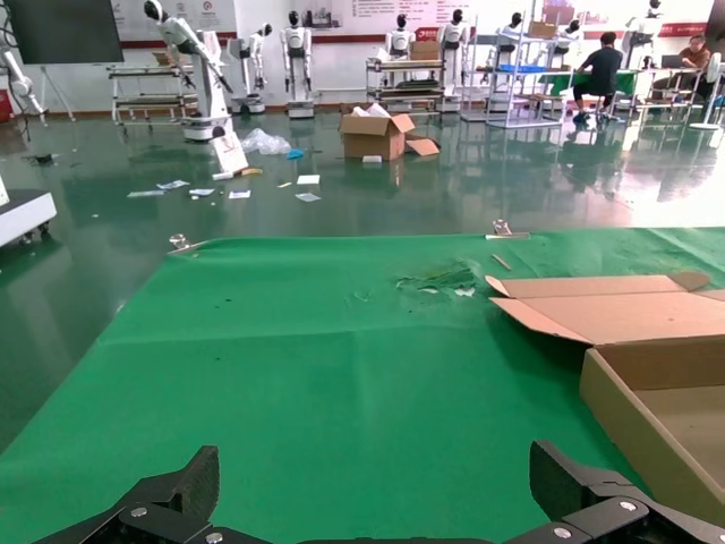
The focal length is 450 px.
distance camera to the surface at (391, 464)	1.2 feet
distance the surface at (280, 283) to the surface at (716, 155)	16.2 feet
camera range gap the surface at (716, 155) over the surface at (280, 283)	11.2 feet
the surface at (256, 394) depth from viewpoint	1.4 feet
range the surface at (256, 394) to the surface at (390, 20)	18.7 feet
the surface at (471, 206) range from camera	10.0 feet
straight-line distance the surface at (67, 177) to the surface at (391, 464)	13.6 feet
